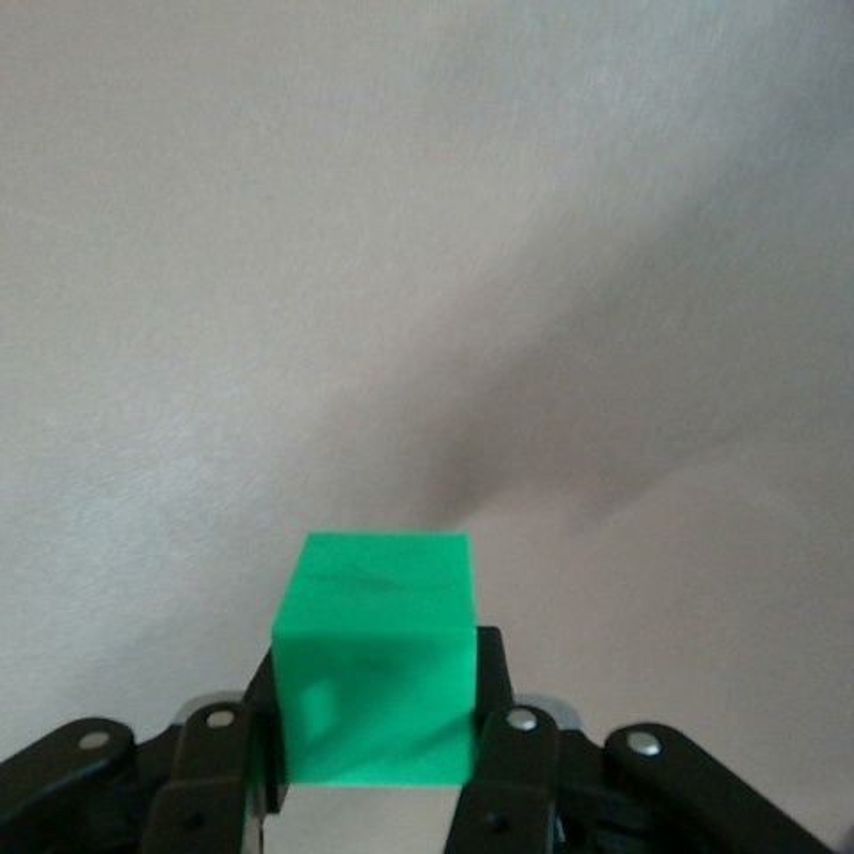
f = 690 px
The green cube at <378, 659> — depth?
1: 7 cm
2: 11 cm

2

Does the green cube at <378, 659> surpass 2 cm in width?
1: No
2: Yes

2

